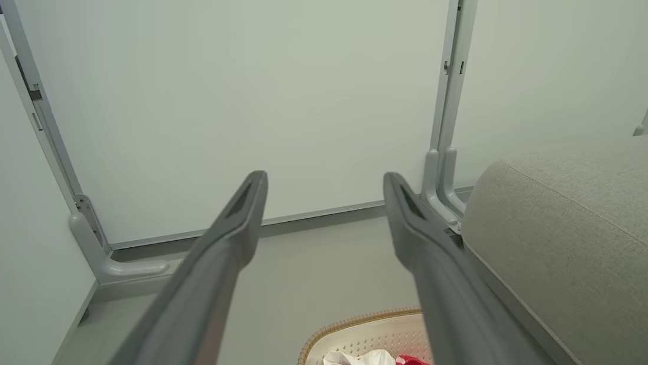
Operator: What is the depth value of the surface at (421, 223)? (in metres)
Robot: 0.084 m.
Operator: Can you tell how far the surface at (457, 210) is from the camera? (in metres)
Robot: 0.908 m.
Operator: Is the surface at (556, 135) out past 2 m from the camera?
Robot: No.
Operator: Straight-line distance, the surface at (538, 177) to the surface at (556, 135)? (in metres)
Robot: 0.658 m.
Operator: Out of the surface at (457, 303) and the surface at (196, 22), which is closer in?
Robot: The surface at (457, 303).
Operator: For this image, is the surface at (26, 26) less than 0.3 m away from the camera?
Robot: No.
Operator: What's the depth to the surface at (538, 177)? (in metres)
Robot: 0.539 m.
